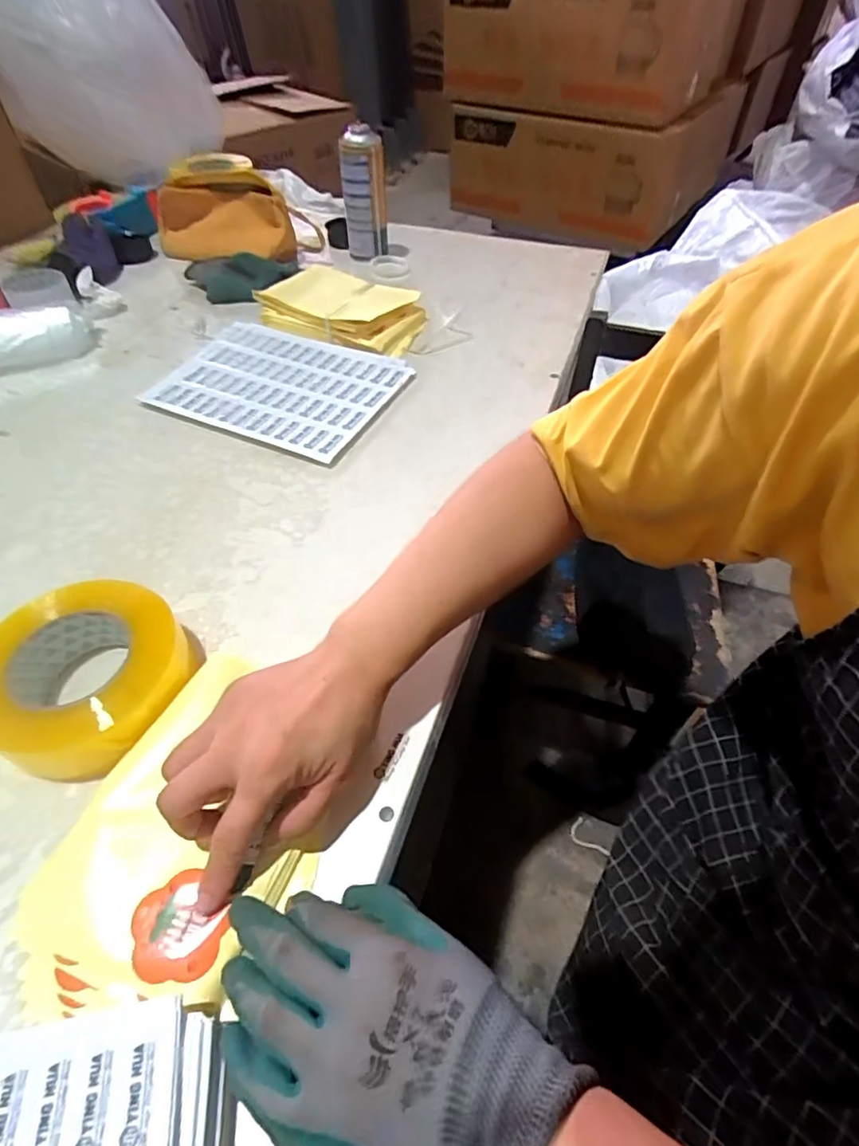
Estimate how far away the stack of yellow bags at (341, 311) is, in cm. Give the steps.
Opposite edges: (256, 292), (420, 333)
Physical span ≈ 23.7 cm
Span in pixels = √((420 - 256)² + (333 - 292)²) = 169 px
Focal length ≈ 570 px
Depth = focal length · physical span / span in pixels = 570 · 23.7 / 169 = 79.9 cm
